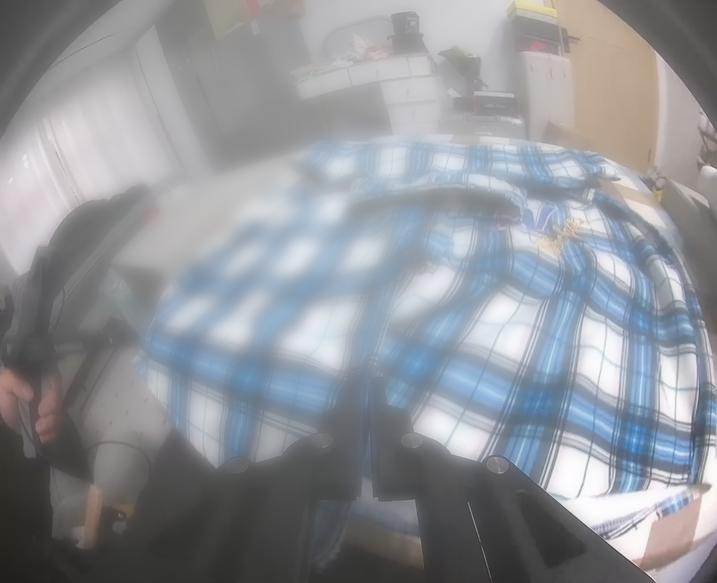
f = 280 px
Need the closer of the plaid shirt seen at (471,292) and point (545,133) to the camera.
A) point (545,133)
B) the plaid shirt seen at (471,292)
B) the plaid shirt seen at (471,292)
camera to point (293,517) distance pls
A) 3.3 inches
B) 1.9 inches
B) 1.9 inches
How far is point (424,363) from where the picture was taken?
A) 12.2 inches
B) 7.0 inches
B) 7.0 inches
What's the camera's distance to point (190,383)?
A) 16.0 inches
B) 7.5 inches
B) 7.5 inches
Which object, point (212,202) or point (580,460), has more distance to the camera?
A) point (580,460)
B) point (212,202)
B) point (212,202)
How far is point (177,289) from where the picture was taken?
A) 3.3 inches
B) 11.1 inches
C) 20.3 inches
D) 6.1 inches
B) 11.1 inches
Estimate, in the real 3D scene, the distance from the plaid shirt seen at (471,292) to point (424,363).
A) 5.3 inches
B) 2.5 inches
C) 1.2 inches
B) 2.5 inches
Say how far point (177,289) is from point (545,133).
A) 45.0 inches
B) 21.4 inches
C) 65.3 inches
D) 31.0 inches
C) 65.3 inches
